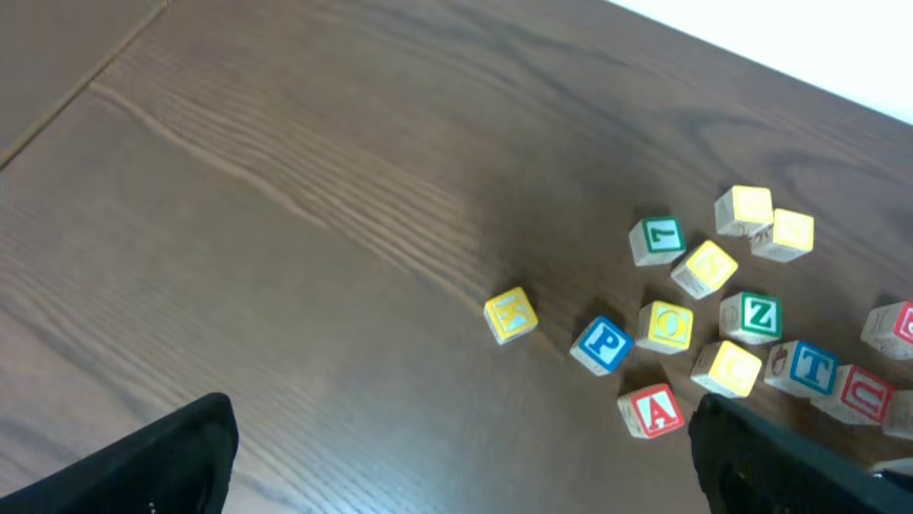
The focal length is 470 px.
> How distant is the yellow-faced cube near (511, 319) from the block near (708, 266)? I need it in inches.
6.1 in
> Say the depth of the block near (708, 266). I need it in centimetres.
35.0 cm
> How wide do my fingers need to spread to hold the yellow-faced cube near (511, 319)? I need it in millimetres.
33 mm
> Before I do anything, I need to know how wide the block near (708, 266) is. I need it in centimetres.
3.9 cm
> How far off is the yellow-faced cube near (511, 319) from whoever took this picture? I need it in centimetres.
33.8 cm
